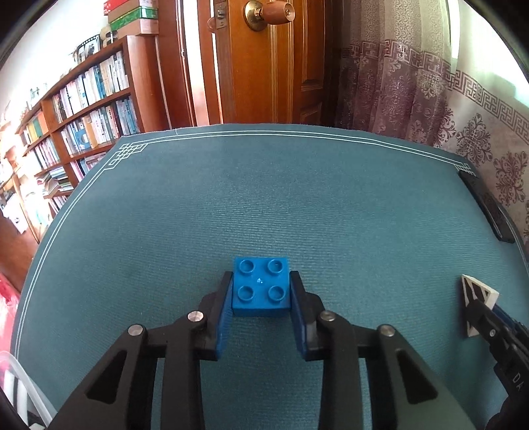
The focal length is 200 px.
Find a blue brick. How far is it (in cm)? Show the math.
Position in the image: (261, 281)
Opposite edges: (233, 286), (289, 286)
Span in pixels = 289 - 233 = 56 px
Real span ≈ 3.0 cm
Distance = focal length · real span / span in pixels = 200 · 3.0 / 56 = 10.7 cm
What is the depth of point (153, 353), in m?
0.06
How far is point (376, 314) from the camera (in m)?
0.11
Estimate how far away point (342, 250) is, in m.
0.14
